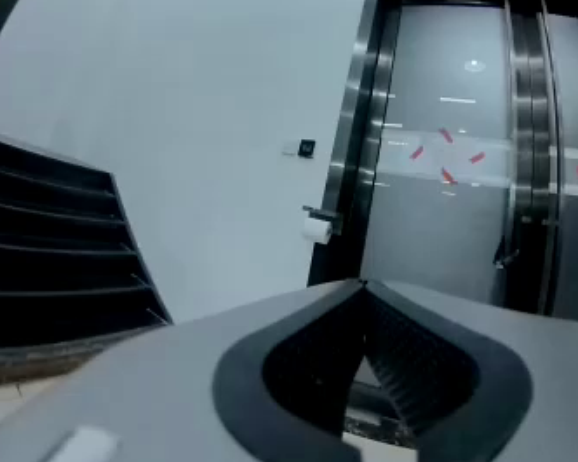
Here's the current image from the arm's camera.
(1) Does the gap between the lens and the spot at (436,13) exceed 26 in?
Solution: Yes
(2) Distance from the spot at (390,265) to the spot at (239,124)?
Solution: About 1156 mm, straight-line.
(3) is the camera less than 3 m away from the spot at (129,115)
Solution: Yes
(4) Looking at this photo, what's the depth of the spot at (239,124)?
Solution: About 1494 mm.
